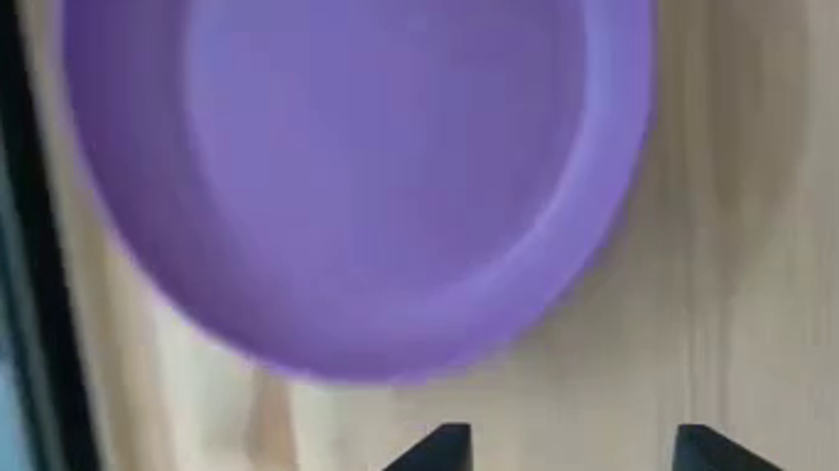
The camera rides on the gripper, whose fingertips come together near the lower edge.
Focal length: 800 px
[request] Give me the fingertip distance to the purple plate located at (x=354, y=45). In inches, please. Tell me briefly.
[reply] approx 7.4 inches
